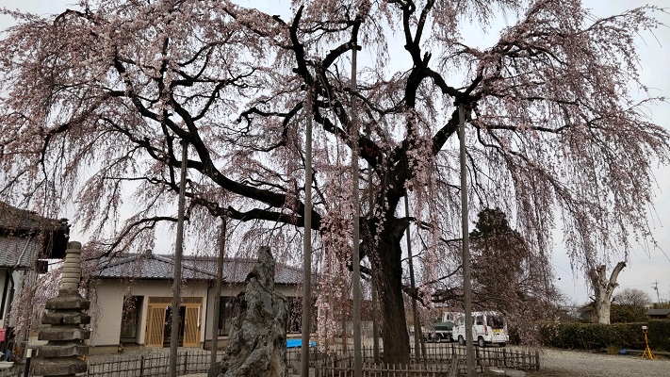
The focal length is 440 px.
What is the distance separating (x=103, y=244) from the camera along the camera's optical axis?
9.33m

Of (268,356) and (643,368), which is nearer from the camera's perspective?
(268,356)

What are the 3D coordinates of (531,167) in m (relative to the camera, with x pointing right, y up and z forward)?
(3.35, 0.36, 7.48)

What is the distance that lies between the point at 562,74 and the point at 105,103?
7.46 m

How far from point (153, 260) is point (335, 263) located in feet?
46.0

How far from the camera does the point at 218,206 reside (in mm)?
9500

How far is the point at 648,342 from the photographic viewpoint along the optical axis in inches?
757

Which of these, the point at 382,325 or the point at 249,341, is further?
the point at 382,325

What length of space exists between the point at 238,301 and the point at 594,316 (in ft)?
87.0

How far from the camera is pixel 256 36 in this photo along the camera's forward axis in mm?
7570

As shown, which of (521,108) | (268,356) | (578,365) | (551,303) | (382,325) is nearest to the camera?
(268,356)

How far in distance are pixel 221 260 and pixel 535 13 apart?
25.2 feet

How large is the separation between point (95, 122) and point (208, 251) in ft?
13.9

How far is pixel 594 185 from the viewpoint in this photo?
20.1 ft

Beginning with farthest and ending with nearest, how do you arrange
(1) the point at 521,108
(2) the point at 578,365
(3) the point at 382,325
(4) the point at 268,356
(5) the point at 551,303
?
(2) the point at 578,365
(5) the point at 551,303
(3) the point at 382,325
(1) the point at 521,108
(4) the point at 268,356

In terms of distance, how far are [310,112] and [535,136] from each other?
12.1ft

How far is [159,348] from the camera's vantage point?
16.8 metres

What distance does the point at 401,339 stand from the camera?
29.1 ft

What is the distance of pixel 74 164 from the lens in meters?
6.72

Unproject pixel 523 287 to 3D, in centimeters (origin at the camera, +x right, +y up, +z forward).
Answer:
(498, -263, 1155)

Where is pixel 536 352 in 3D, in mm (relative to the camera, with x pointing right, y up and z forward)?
(5946, -4849, 12883)

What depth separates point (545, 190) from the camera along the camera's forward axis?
284 inches

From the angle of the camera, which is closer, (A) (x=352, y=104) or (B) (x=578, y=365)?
(A) (x=352, y=104)
